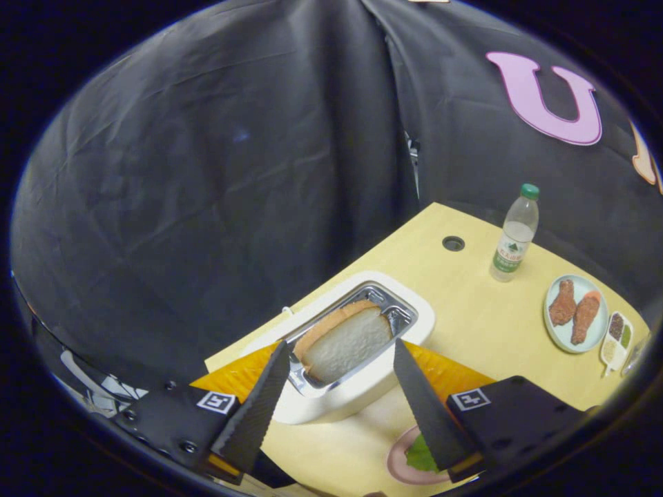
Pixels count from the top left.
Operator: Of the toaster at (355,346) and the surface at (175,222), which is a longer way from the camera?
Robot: The surface at (175,222)
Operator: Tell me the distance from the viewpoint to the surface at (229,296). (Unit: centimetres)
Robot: 58.4 centimeters
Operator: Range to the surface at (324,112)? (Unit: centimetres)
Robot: 46.3 centimeters
